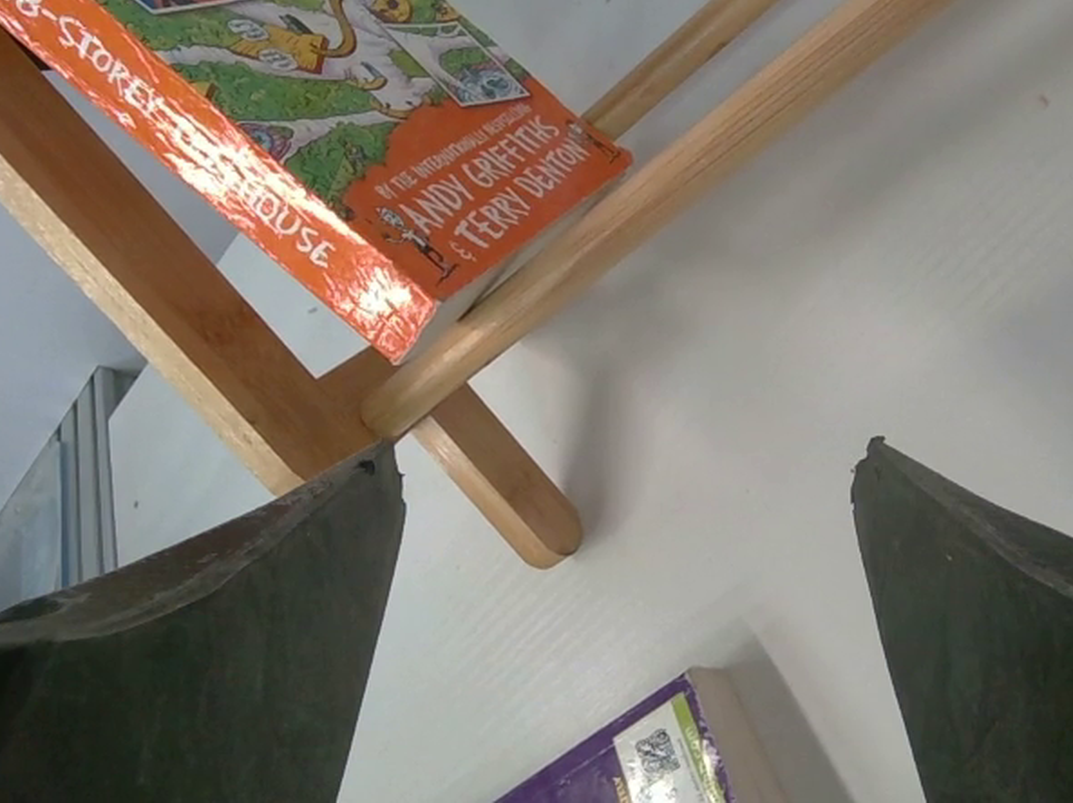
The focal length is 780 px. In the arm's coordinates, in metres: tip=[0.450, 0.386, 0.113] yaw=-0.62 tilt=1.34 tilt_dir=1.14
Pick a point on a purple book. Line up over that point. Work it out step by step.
Purple book: pixel (677, 753)
Going straight down, the gripper lands at: (849, 534)
Gap right in the picture ≈ -0.046 m
Gap up in the picture ≈ -0.059 m
Picture right, in the arm's axes = (cos(yaw), sin(yaw)) = (cos(-0.62), sin(-0.62)) = (0.814, -0.581)
Picture up, in the arm's axes = (-sin(yaw), cos(yaw)) = (0.581, 0.814)
Move = gap right × picture right + gap up × picture up = -0.046 × (0.814, -0.581) + (-0.059) × (0.581, 0.814) = (-0.072, -0.021) m
Target = tip + move = (0.450, 0.386) + (-0.072, -0.021) = (0.378, 0.365) m
Distance to move = √((-0.072)² + (-0.021)²) = 0.075 m
Lined up before moving (within 0.02 m)? 0.075 ≥ 0.02, so no
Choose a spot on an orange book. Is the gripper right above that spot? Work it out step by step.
Orange book: pixel (373, 141)
Going straight down, the gripper lands at: (849, 534)
Gap right in the picture ≈ -0.064 m
Gap up in the picture ≈ 0.088 m
Picture right, in the arm's axes = (cos(yaw), sin(yaw)) = (cos(-0.62), sin(-0.62)) = (0.814, -0.581)
Picture up, in the arm's axes = (-sin(yaw), cos(yaw)) = (0.581, 0.814)
Move = gap right × picture right + gap up × picture up = -0.064 × (0.814, -0.581) + 0.088 × (0.581, 0.814) = (-0.001, 0.109) m
Target = tip + move = (0.450, 0.386) + (-0.001, 0.109) = (0.449, 0.495) m
Distance to move = √((-0.001)² + 0.109²) = 0.109 m
Lined up (within 0.02 m)? 0.109 ≥ 0.02, so no
